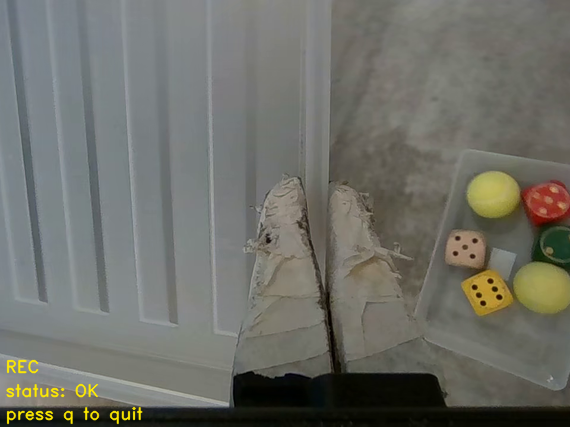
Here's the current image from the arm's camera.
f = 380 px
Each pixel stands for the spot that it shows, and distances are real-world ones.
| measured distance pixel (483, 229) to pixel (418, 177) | 13.1 cm |
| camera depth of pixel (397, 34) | 71.6 cm |
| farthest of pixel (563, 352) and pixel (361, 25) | Pixel (361, 25) |
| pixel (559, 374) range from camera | 50.3 cm |
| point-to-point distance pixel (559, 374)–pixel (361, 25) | 66.8 cm |
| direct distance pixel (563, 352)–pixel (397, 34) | 58.2 cm |
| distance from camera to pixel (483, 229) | 57.3 cm |
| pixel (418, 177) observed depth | 64.0 cm |
